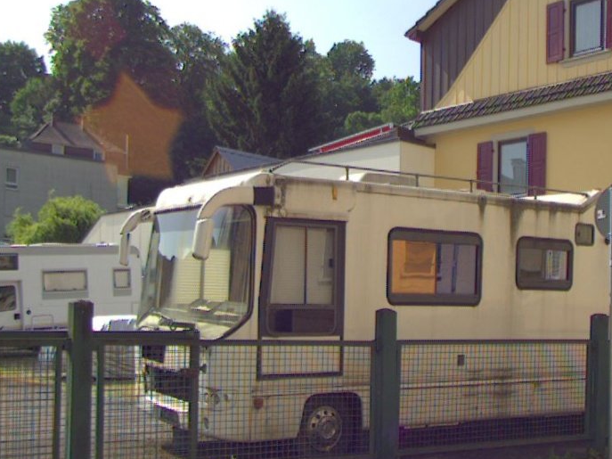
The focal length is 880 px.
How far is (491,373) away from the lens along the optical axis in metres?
10.4

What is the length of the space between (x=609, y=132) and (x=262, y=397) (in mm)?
11535

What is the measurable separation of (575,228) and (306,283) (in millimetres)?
4489

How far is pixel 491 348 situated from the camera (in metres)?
10.4

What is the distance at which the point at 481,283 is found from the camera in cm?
1043

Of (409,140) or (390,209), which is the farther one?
(409,140)

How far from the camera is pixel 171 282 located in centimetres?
1048

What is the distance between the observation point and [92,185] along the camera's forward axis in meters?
58.1

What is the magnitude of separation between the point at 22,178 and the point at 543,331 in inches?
1935

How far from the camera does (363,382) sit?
27.1 feet

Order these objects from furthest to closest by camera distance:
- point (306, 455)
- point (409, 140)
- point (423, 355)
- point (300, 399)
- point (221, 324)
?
point (409, 140) > point (423, 355) > point (300, 399) > point (221, 324) > point (306, 455)

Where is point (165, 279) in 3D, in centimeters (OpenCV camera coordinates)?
(-168, 59, 1052)

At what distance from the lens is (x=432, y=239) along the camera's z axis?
33.1 feet

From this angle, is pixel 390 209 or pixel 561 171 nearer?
pixel 390 209

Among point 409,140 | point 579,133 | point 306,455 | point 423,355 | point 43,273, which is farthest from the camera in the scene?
point 43,273

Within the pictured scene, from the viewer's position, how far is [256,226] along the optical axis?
8846 mm

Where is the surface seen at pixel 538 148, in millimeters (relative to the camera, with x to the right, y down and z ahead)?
(4936, -1625, 18767)

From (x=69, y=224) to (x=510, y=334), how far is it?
3703 cm

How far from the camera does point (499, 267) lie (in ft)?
34.7

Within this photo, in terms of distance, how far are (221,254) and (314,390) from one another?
3677 mm

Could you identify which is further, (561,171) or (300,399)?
(561,171)

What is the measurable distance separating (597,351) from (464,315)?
1.54 meters

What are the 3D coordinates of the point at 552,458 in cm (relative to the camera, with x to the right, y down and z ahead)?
(265, 236, 921)
